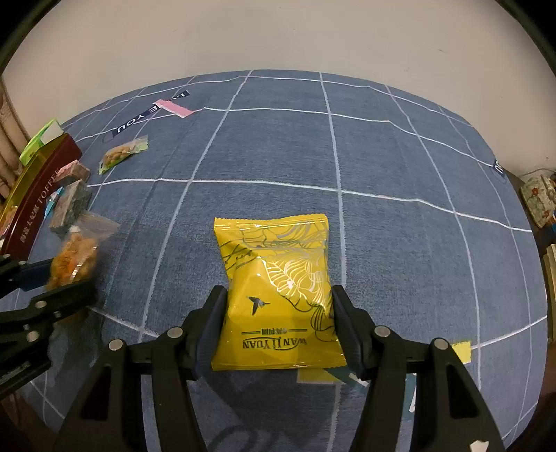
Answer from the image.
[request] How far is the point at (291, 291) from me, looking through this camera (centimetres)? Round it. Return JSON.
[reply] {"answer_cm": 10}
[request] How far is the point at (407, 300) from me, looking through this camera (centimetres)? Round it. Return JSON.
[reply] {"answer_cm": 12}
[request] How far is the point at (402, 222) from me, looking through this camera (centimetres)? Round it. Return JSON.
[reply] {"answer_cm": 15}
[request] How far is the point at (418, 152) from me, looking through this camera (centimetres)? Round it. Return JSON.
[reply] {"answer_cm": 19}
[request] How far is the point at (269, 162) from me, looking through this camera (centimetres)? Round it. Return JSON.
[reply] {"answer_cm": 18}
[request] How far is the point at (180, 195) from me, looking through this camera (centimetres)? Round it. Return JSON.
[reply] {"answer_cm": 16}
